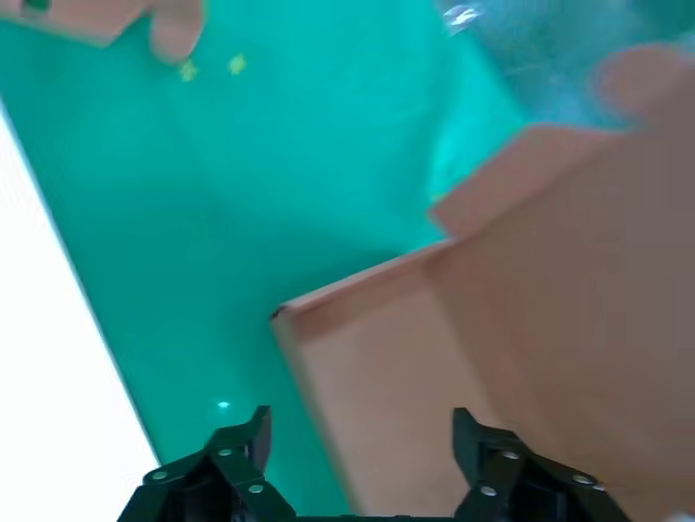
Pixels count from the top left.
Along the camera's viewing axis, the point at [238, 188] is 15.2in out.
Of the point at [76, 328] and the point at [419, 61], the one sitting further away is the point at [419, 61].
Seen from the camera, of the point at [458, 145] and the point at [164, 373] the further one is the point at [458, 145].
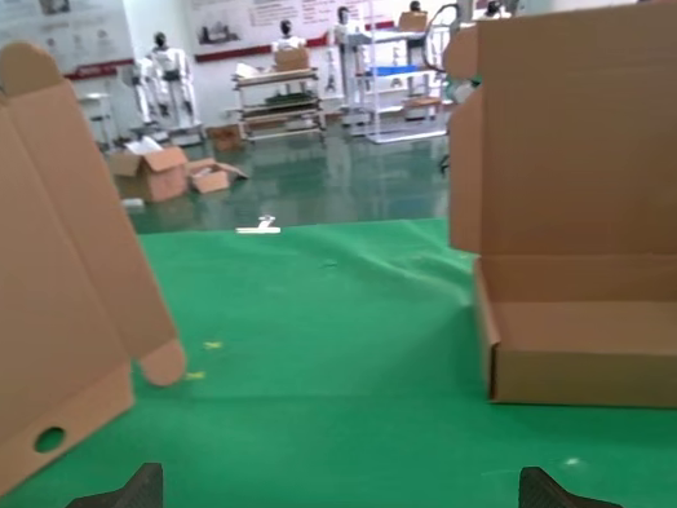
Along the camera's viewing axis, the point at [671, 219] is 17.8in out.
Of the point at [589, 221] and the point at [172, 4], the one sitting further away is the point at [172, 4].
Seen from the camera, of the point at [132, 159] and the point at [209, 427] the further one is the point at [132, 159].
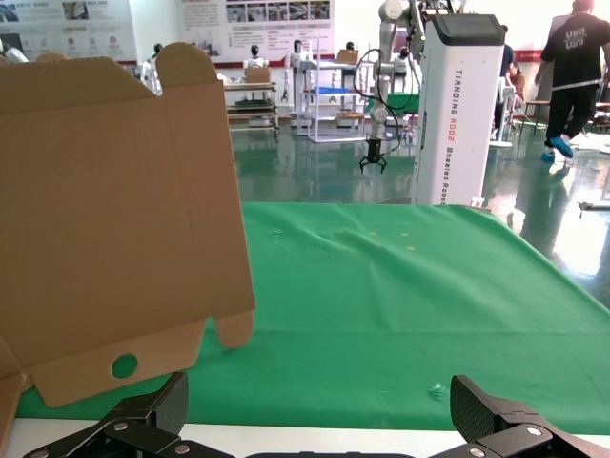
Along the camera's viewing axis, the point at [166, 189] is 11.8in out.
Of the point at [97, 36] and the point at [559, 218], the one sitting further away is the point at [97, 36].
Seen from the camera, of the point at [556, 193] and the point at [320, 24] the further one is the point at [320, 24].
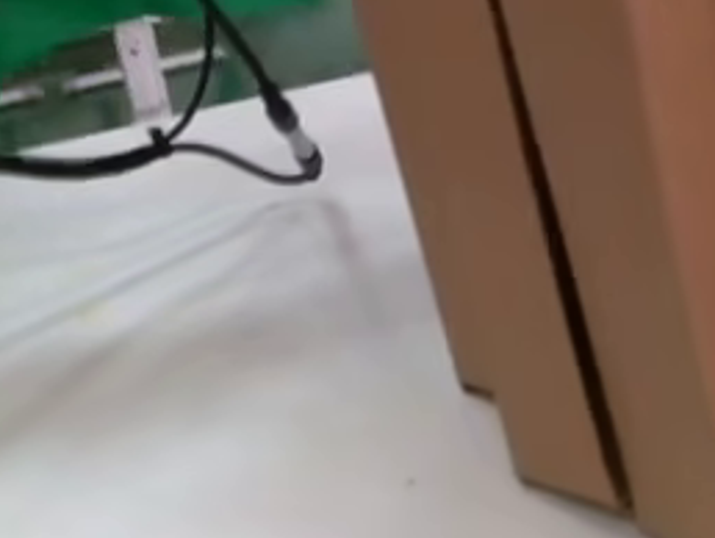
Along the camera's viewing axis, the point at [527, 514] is 15.5in out.
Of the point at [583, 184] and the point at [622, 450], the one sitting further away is the point at [622, 450].
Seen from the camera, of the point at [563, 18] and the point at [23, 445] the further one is the point at [23, 445].
